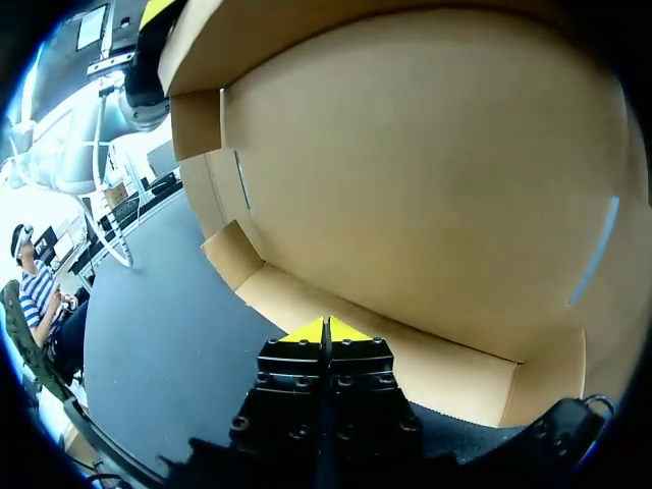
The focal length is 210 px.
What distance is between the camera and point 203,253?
203 millimetres

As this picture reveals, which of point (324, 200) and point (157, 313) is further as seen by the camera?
point (157, 313)

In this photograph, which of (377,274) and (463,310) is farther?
(377,274)

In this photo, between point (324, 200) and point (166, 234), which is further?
point (166, 234)

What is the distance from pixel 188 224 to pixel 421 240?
0.332 m

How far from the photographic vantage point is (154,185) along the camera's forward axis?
2.919 ft

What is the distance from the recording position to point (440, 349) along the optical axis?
0.087m

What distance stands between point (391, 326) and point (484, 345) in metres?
0.052

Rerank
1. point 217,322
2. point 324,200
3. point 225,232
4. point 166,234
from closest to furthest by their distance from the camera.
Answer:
point 324,200
point 217,322
point 225,232
point 166,234

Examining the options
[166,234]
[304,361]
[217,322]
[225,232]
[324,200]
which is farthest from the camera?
[166,234]

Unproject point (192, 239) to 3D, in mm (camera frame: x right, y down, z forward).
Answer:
(-176, -7, 238)

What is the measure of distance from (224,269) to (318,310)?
0.250 ft

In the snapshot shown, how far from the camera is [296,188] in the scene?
0.104m

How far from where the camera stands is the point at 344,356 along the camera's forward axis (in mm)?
71

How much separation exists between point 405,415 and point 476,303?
5.3 cm

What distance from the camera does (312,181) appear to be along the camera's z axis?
0.096 metres

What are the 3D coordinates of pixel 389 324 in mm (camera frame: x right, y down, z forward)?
(33, 43, 106)

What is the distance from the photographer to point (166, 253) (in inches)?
8.91

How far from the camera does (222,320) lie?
0.413 feet

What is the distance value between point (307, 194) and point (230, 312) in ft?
0.311

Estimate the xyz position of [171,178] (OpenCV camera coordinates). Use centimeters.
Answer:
(-91.2, -38.5, 96.2)

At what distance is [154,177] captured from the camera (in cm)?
194.1

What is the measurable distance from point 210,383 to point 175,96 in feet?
0.556
